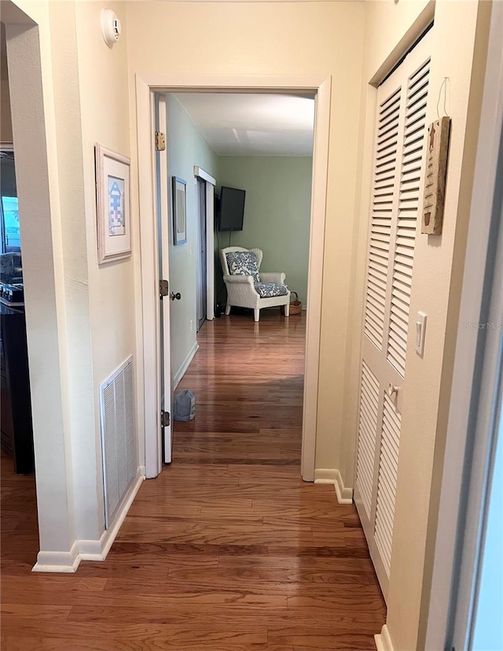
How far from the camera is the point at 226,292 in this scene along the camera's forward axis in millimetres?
7793

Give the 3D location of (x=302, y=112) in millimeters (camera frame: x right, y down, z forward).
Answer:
(476, -1992, 4621)

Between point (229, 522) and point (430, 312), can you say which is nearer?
point (430, 312)

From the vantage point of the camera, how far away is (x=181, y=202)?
436 cm

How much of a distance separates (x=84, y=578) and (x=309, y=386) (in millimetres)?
1386

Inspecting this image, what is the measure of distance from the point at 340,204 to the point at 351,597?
1765 millimetres

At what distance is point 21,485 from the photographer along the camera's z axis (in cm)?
267

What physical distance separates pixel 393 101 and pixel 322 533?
192 centimetres

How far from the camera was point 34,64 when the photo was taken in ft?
5.54

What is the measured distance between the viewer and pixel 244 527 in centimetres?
237

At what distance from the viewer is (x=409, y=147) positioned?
1.72 m

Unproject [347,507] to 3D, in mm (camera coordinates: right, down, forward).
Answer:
(497, 937, 2539)

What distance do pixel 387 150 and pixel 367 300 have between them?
67 centimetres

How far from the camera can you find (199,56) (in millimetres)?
2377

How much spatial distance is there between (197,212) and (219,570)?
4822 millimetres

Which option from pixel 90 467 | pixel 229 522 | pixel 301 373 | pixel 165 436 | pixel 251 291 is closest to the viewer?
pixel 90 467

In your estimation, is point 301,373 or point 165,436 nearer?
point 165,436

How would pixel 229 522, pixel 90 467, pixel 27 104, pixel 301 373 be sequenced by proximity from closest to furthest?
pixel 27 104 < pixel 90 467 < pixel 229 522 < pixel 301 373

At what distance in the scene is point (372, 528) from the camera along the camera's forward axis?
2.12 m

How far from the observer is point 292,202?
8000 mm

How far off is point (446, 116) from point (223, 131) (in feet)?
16.1

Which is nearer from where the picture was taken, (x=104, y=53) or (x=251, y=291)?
(x=104, y=53)

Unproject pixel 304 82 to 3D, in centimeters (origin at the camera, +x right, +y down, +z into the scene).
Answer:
(26, -117, 238)
